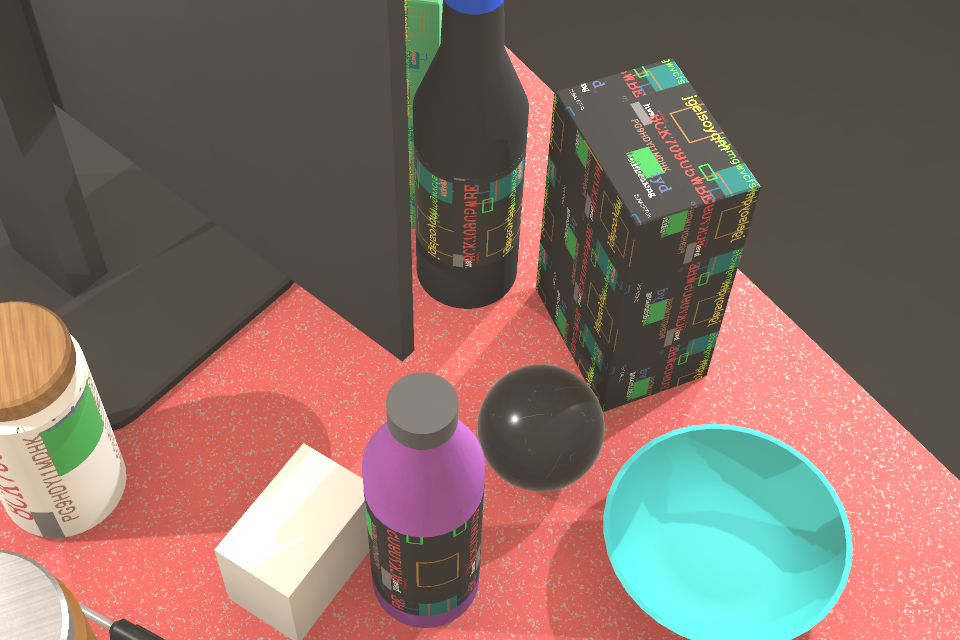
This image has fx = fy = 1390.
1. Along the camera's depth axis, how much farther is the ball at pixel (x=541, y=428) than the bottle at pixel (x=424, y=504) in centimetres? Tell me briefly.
That's about 9.8 centimetres.
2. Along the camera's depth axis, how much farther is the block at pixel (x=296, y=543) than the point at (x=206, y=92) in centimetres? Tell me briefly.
That's about 8.9 centimetres.
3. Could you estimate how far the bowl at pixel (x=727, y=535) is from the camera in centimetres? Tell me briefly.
72.7 centimetres.
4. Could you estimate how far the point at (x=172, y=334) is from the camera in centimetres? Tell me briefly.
Around 78.5 centimetres.
